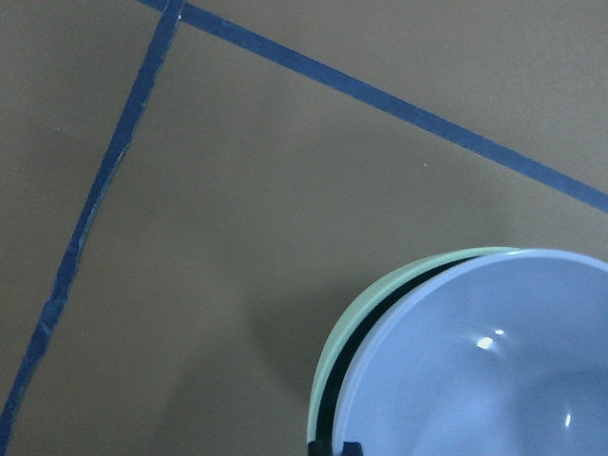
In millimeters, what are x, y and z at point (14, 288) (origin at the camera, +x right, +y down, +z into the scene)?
(-149, 30, 227)

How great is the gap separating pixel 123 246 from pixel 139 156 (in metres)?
0.048

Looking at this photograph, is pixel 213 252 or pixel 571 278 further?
pixel 213 252

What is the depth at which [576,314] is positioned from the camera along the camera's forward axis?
19.3 cm

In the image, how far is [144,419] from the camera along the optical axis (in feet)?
0.779

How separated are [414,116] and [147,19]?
0.149 m

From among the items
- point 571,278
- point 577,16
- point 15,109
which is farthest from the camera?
point 577,16

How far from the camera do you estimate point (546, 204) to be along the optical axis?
252 millimetres

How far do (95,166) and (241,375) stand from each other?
135 millimetres

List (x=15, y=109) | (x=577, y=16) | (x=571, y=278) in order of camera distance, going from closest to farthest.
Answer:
(x=571, y=278) < (x=15, y=109) < (x=577, y=16)

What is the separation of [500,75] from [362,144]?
0.286ft

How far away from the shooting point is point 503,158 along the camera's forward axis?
248 mm

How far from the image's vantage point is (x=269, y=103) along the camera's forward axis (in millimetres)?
234

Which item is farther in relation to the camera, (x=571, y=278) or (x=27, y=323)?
(x=27, y=323)

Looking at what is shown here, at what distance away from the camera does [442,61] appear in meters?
0.241

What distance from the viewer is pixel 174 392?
9.38 inches

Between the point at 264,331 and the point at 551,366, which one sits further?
the point at 264,331

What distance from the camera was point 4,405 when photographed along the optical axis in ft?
0.749

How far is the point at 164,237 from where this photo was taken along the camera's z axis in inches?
9.16

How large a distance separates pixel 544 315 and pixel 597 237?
0.305ft

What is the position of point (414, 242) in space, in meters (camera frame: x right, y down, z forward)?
(0.062, 0.007, 0.246)

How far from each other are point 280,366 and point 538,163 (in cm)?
18.4

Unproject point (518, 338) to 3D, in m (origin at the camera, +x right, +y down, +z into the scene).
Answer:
(0.101, 0.051, 0.207)
